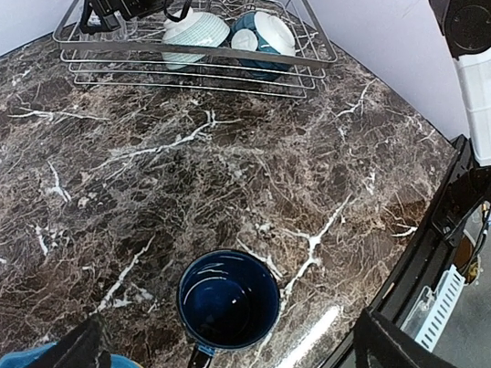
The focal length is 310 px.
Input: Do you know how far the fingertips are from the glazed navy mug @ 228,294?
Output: Roughly 239 millimeters
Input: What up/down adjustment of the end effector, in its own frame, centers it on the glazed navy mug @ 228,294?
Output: Down 167 millimeters
